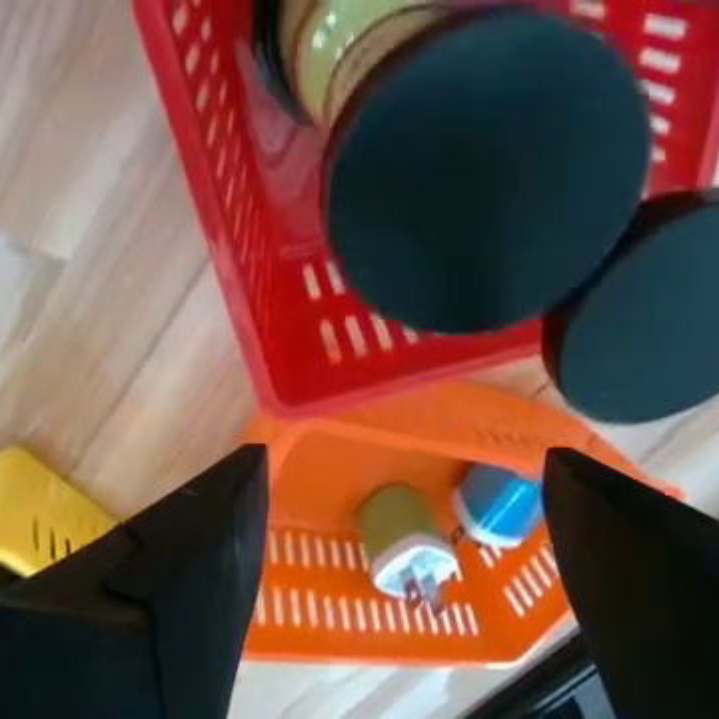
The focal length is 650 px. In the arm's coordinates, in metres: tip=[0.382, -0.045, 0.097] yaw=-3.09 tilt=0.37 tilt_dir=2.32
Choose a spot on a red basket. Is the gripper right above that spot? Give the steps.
Red basket: at (246, 260)
Where the gripper would land: (295, 215)
Error right in the picture ≈ -0.019 m
Error up in the picture ≈ 0.009 m (measured parallel to the ground, though from here the point appears below the landing spot)
Picture right, in the arm's axes = (cos(yaw), sin(yaw)) = (cos(-3.09), sin(-3.09)) = (-0.999, -0.052)
Picture up, in the arm's axes = (-sin(yaw), cos(yaw)) = (0.052, -0.999)
Move = error right × picture right + error up × picture up = -0.019 × (-0.999, -0.052) + 0.009 × (0.052, -0.999) = (0.019, -0.008) m
Target = tip + move = (0.382, -0.045) + (0.019, -0.008) = (0.401, -0.053) m
Length of the move = √(0.019² + (-0.008)²) = 0.021 m
Lined up (within 0.02 m)? 0.021 ≥ 0.02, so no
